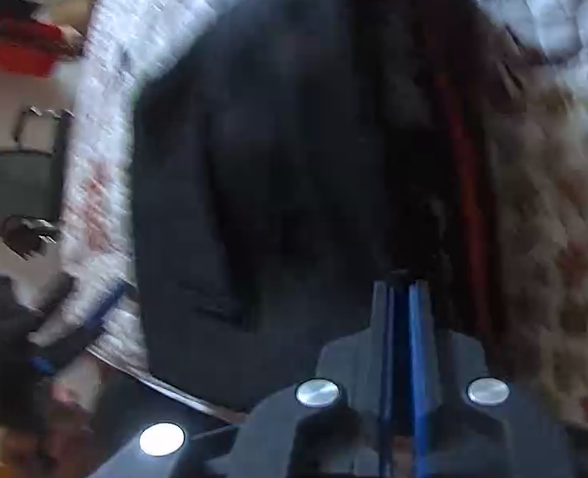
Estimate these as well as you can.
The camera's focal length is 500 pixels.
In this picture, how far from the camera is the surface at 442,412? It's roughly 78 mm from the lens.
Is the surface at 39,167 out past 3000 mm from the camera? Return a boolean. False
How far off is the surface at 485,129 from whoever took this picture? The depth is 157 mm.
